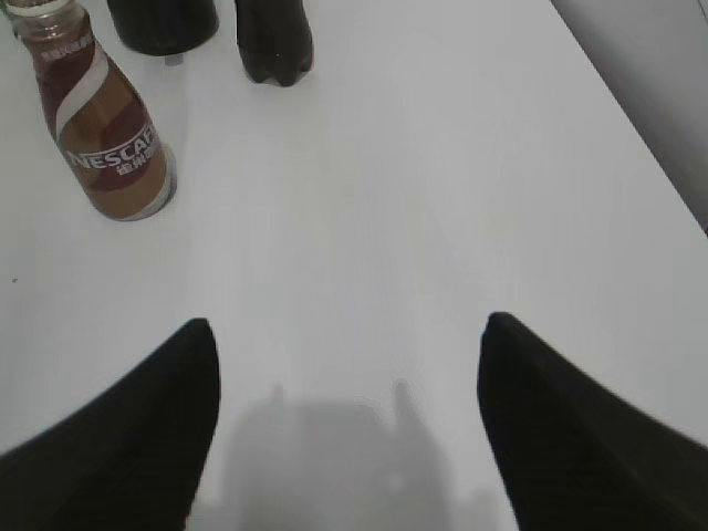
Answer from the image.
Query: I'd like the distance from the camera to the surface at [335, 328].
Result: About 12.3 inches.
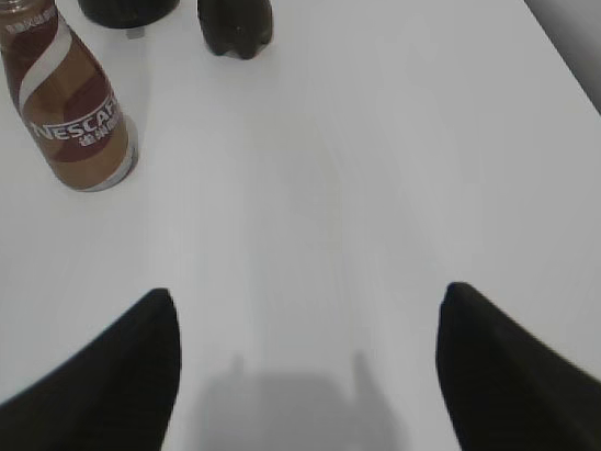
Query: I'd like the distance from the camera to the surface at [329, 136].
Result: About 15.2 inches.
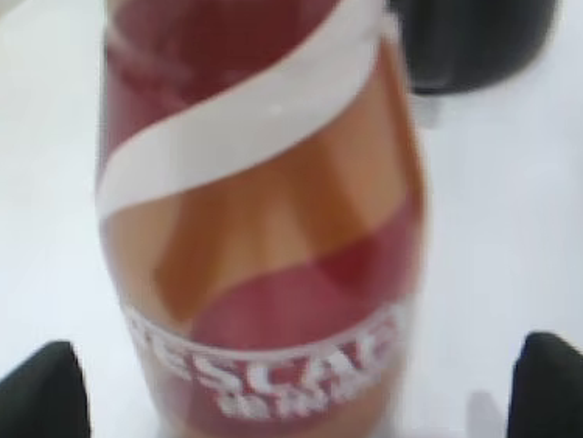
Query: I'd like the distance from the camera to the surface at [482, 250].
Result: About 7.8 inches.
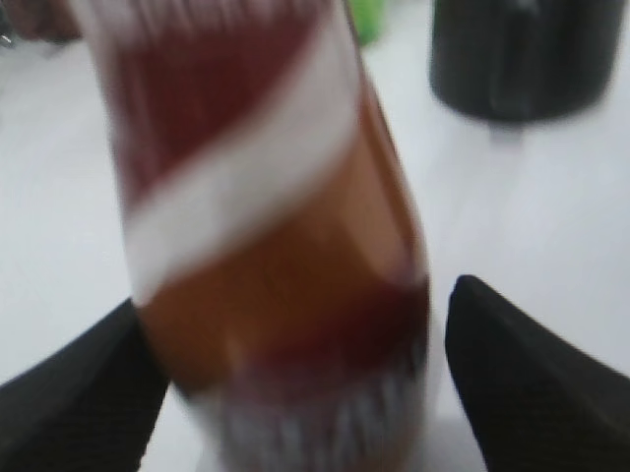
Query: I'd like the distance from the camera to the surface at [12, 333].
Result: About 7.6 inches.
